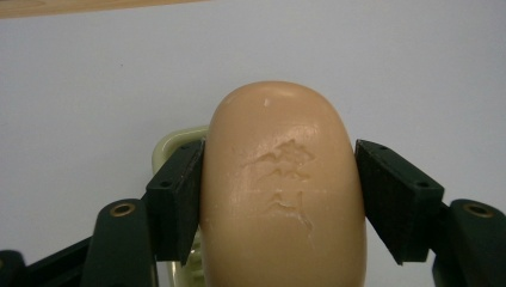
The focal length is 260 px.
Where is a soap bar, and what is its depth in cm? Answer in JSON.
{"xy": [283, 218], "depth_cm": 7.4}
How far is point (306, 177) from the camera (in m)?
0.079
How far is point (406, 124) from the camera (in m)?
0.235
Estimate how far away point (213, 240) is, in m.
0.077
